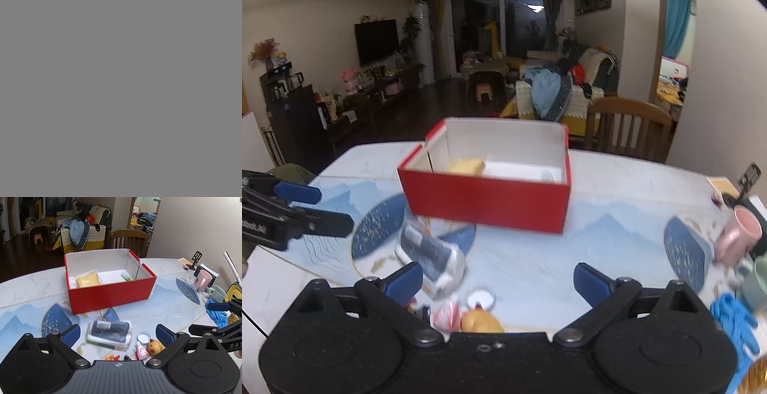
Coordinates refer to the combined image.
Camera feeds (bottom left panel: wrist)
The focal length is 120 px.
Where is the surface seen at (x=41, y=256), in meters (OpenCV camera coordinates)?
(-1.472, -0.722, 1.888)

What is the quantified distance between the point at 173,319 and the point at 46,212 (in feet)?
15.615

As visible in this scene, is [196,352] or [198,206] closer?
[196,352]

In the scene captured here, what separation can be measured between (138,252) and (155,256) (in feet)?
0.702

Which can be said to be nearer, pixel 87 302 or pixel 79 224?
pixel 87 302

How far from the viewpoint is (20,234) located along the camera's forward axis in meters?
2.815

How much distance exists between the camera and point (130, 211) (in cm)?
180.2

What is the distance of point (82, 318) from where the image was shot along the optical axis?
1.196 feet

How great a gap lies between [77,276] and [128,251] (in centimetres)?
24.0

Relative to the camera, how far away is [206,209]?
564 mm

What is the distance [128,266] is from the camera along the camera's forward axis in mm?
554

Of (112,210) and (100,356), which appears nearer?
(100,356)

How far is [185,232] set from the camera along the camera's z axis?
0.815m

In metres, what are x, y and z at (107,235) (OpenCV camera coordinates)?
(-0.215, -0.997, 1.904)

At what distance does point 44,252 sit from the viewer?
1.996 metres

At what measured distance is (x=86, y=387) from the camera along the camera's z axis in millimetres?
41

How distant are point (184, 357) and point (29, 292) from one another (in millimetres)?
519
